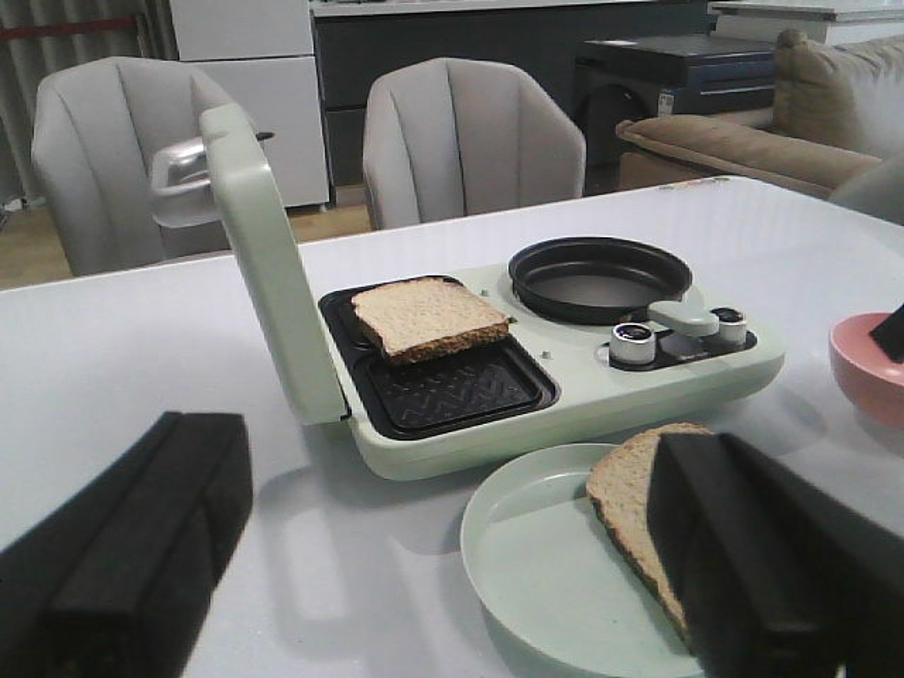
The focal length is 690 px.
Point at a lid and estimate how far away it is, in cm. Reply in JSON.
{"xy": [256, 222], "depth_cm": 34.6}
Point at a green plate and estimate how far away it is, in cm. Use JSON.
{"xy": [544, 565], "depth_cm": 42.1}
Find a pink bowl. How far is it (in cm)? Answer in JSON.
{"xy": [870, 380], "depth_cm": 50.5}
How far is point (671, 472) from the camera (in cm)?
10.1
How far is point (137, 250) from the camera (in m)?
1.65
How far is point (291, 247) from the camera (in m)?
0.35
